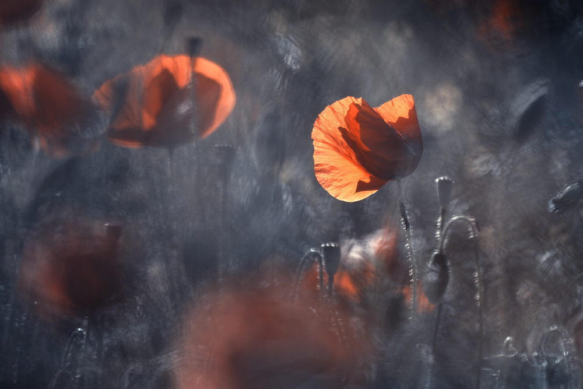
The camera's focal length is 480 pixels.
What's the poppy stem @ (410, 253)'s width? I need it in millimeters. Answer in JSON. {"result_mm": 2}
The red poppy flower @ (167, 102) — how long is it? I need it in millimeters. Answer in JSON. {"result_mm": 73}
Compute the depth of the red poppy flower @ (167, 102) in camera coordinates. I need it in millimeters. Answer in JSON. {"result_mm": 261}
